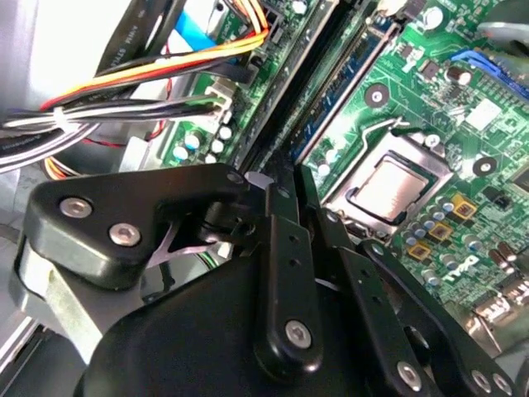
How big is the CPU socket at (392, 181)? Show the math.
True span ≈ 5.5 cm
Edges: (355, 221), (425, 148)
Span in the image = √((425 − 355)² + (221 − 148)²) = 101 px
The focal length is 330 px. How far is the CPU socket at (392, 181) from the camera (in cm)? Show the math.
Distance from the camera = focal length × true span ÷ span in the image = 330 × 5.5 ÷ 101 = 18.0 cm
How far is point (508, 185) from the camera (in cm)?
18.3
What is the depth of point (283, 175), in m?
0.144
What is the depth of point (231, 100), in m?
0.143
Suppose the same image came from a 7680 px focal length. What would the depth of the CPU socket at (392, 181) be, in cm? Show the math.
Distance from the camera = focal length × true span ÷ span in the image = 7680 × 5.5 ÷ 101 = 418.2 cm
